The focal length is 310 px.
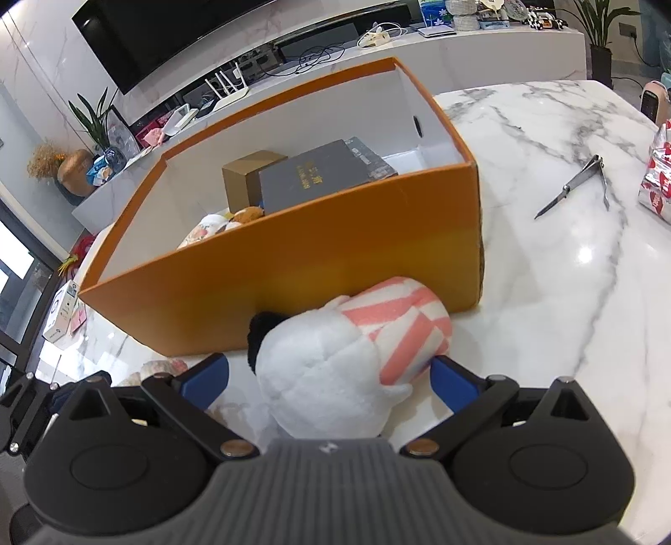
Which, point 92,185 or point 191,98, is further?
point 92,185

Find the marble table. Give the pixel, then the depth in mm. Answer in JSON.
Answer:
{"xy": [565, 293], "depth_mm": 180}

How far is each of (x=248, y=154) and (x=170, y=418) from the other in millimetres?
330

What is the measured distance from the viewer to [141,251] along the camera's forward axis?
0.284 meters

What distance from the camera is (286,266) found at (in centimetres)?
16.9

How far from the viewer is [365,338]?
144 mm

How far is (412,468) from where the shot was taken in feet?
0.160

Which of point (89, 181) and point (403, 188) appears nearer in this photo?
point (403, 188)

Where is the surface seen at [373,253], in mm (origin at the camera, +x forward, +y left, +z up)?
(161, -21, 15)

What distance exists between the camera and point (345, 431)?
0.438 ft

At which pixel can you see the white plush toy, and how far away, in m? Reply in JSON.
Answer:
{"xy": [331, 376], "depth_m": 0.142}

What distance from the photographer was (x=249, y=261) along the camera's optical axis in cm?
16.7

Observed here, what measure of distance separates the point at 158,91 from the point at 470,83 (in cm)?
168.9

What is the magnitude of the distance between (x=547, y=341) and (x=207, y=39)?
182.3cm

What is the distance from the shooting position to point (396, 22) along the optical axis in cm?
113.8

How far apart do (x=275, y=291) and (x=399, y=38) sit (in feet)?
4.908

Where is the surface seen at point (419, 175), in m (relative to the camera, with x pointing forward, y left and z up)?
(0.123, -0.037, 0.045)

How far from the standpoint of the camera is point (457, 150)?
13.9cm

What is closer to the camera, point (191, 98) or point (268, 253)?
point (268, 253)
